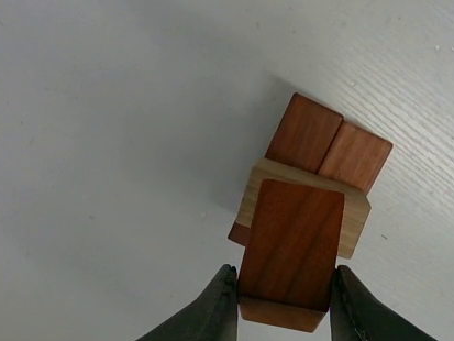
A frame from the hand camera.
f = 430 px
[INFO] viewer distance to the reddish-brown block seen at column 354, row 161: 22.8 cm
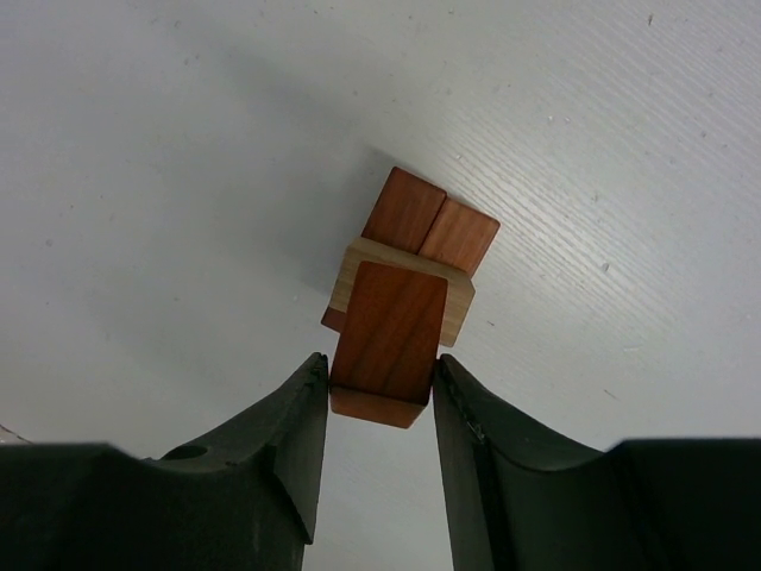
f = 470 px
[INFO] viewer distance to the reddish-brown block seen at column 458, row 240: 22.7 cm
